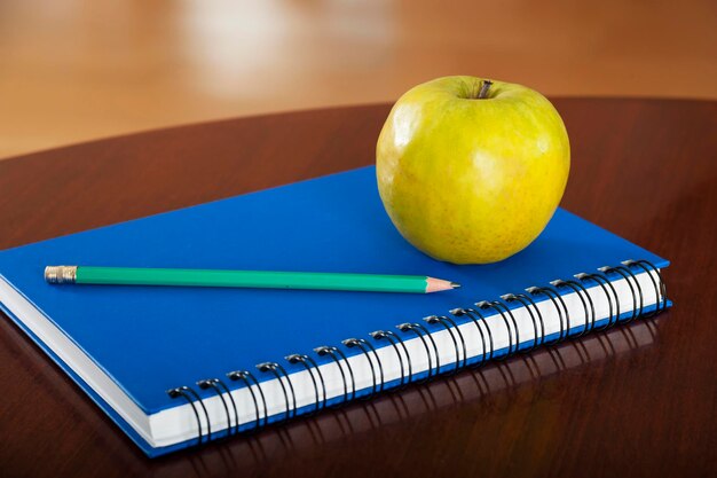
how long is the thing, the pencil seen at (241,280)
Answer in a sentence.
Tip to tip, the pencil seen at (241,280) measures about 0.178 meters.
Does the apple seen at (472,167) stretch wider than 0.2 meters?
nope
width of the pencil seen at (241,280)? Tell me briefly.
In reality, the pencil seen at (241,280) is 0.006 meters wide.
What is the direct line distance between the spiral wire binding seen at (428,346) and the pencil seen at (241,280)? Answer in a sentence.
The actual distance between the spiral wire binding seen at (428,346) and the pencil seen at (241,280) is close to 0.090 meters.
